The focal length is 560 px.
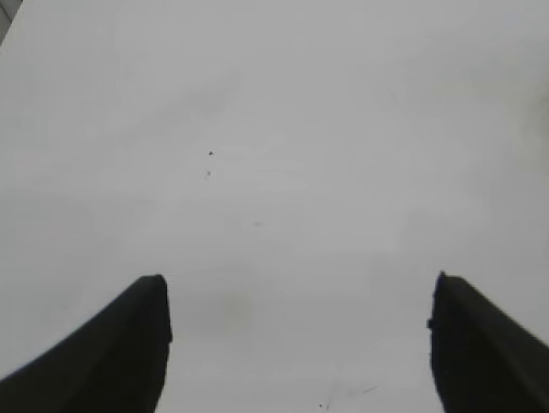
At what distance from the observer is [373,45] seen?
1.623ft

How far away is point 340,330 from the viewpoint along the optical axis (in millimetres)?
346

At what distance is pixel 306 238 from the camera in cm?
38.4

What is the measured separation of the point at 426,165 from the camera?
415 millimetres

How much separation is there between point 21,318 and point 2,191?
4.15 inches

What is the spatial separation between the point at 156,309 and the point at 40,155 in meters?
0.361

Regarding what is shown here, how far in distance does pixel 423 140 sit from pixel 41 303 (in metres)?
0.292

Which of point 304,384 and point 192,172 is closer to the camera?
point 304,384

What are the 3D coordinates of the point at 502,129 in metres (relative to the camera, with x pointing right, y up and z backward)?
(0.179, 0.060, -0.432)

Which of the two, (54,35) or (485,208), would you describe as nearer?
(485,208)

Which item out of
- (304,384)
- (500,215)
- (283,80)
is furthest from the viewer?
(283,80)

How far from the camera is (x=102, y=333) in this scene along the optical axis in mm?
95

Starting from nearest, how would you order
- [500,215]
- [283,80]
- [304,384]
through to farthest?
1. [304,384]
2. [500,215]
3. [283,80]

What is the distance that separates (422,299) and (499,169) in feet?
0.416

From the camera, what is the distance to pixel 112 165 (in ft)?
1.400

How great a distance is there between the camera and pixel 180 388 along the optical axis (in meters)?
0.332

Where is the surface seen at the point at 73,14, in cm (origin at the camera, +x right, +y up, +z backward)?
(-18.8, 18.0, -53.3)

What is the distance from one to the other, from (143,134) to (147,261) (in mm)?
114

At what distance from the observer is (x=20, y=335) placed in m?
0.355

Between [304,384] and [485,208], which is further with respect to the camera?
[485,208]

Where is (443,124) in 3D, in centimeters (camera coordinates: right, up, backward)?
(13.4, 6.5, -43.8)

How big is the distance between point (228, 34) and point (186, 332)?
28.2cm

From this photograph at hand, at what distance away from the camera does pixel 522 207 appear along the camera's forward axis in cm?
39.0
